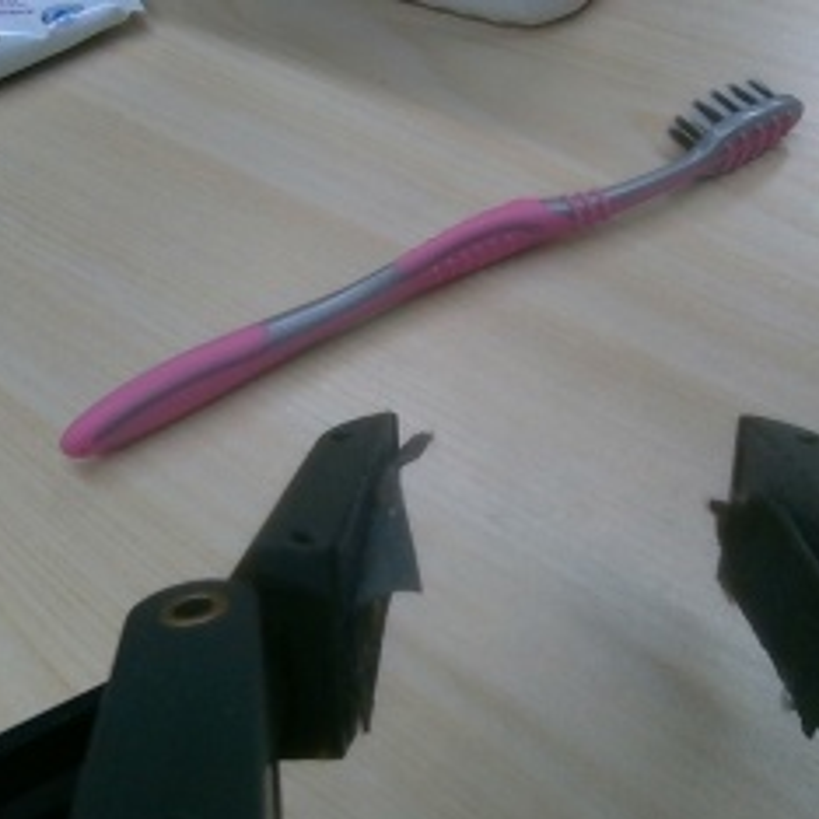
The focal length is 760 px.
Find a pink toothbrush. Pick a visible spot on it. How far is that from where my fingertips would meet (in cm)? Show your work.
Where the fingertips would meet: pixel (555, 464), depth ≈ 11.2 cm
Pink toothbrush: pixel (439, 271), depth ≈ 17.6 cm
Ahead = object depth - fingertip depth = 17.6 - 11.2 = 6.4 cm
Right of the fingertips ≈ -2.2 cm
Down from the fingertips ≈ -4.1 cm
Total distance = √(ahead² + right² + down²) = √(6.4² + (-2.2)² + (-4.1)²) = 7.9 cm
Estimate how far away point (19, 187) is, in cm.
21.1
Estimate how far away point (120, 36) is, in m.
0.24
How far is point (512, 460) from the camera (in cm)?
15.7
